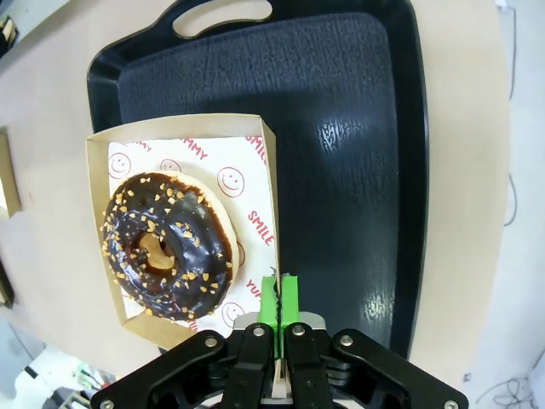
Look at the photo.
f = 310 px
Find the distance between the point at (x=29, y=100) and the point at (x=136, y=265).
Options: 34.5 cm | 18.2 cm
34.5 cm

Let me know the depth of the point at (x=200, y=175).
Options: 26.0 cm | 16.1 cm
16.1 cm

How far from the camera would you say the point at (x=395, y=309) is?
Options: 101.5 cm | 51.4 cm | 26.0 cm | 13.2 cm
26.0 cm

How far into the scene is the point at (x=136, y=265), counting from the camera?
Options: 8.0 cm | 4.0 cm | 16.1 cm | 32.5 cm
16.1 cm

